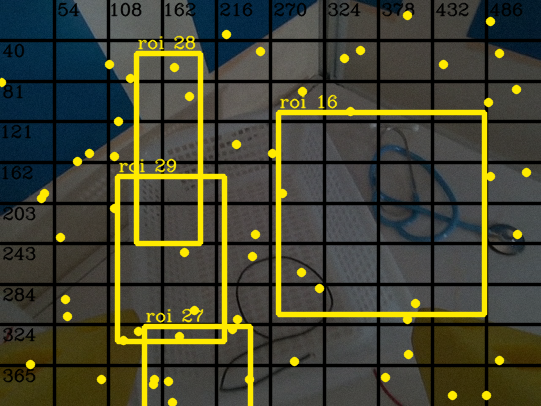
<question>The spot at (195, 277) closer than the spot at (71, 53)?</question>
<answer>no</answer>
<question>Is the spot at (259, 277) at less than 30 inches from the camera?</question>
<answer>yes</answer>
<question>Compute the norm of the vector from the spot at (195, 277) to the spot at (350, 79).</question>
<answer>Roughly 20.1 inches.</answer>
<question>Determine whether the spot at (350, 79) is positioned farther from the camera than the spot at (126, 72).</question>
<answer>yes</answer>
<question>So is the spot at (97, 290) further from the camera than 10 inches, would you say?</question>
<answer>yes</answer>
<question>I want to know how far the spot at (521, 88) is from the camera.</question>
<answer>18.8 inches, roughly.</answer>
